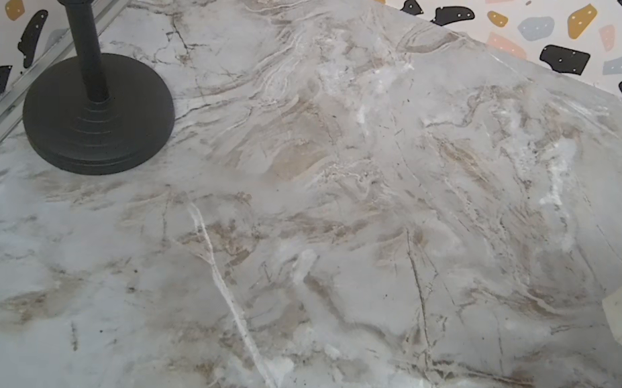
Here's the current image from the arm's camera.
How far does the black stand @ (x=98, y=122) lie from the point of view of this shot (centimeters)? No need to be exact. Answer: 35 cm from the camera.
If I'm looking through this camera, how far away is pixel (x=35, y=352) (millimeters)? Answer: Depth: 281 mm.
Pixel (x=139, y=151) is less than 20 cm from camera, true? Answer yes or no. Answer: No.
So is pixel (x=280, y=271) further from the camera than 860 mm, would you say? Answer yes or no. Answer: No.
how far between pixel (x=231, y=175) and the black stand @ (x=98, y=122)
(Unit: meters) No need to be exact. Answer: My estimate is 0.11 m.
